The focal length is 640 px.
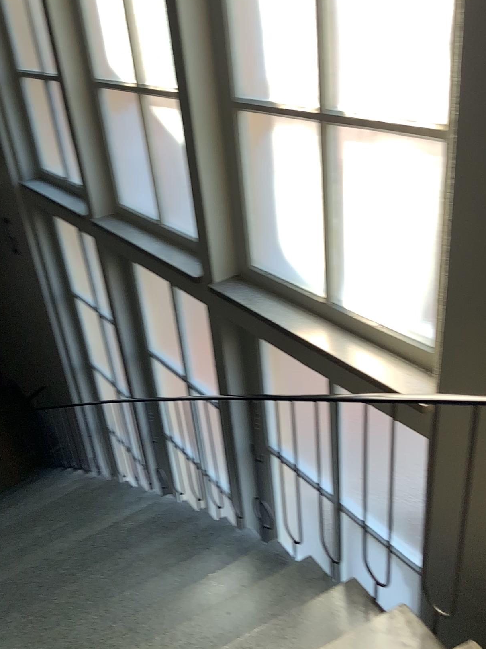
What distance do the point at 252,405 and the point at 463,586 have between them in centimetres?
164

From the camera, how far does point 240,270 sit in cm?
344

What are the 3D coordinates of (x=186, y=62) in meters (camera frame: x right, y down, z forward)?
(-0.26, -1.21, 3.02)

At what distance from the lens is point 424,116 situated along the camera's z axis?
7.12 ft

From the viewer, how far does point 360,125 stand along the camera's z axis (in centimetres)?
241

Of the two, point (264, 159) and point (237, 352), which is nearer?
point (264, 159)

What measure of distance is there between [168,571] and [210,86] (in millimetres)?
2441

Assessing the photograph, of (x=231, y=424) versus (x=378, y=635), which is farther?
(x=231, y=424)

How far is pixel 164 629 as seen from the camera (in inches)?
105

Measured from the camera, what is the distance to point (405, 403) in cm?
243

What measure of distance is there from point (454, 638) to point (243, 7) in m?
2.71

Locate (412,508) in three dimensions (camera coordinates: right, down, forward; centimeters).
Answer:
(83, 91, 314)

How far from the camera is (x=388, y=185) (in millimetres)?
2409

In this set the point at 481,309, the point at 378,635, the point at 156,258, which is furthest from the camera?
the point at 156,258

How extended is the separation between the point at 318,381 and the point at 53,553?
233 cm

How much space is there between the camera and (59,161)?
15.5ft

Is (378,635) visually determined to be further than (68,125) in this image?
No

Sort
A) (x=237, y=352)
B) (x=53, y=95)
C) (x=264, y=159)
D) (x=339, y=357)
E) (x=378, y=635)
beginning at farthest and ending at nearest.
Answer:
(x=53, y=95) > (x=237, y=352) > (x=264, y=159) > (x=339, y=357) > (x=378, y=635)

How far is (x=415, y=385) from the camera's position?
2448mm

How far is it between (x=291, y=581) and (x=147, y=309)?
8.11 feet

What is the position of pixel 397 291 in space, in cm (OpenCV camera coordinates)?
(62, -13, 258)

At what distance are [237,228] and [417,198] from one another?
125 centimetres

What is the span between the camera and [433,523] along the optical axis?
8.07ft
